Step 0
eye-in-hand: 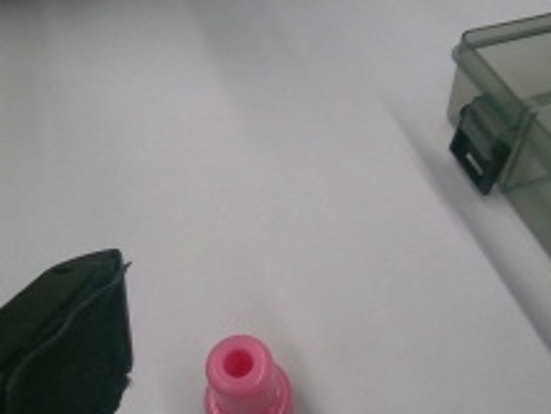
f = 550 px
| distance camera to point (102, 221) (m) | 0.221 |
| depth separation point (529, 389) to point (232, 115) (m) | 0.092 |
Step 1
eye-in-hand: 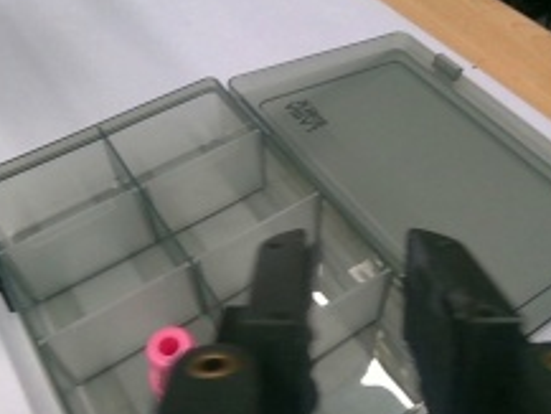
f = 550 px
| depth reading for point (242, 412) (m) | 0.060 |
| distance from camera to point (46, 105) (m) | 0.353 |
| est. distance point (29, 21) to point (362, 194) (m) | 0.281 |
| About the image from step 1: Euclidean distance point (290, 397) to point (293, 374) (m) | 0.003 |
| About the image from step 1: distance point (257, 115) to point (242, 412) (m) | 0.242 |
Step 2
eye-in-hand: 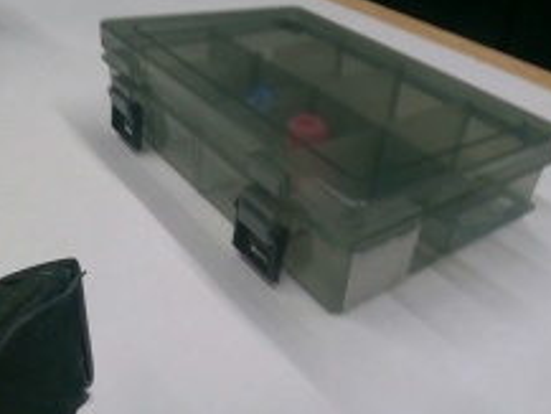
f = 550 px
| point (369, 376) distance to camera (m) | 0.178 |
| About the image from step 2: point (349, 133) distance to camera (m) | 0.254 |
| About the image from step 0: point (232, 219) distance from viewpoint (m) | 0.218 |
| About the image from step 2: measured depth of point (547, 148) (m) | 0.234 |
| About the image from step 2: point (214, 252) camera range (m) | 0.227 |
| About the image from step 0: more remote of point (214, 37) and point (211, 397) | point (214, 37) |
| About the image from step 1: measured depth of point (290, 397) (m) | 0.075 |
